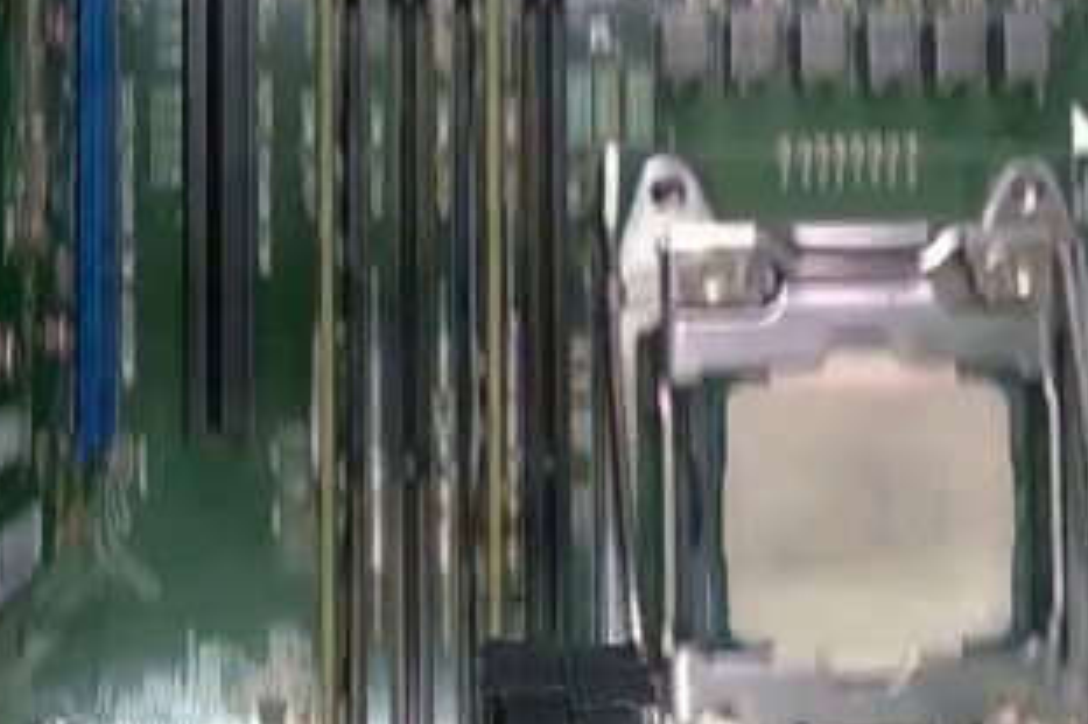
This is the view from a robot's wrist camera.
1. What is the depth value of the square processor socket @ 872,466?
I'd say 20.4 centimeters.
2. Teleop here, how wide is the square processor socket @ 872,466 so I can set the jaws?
Close to 4.4 centimeters.
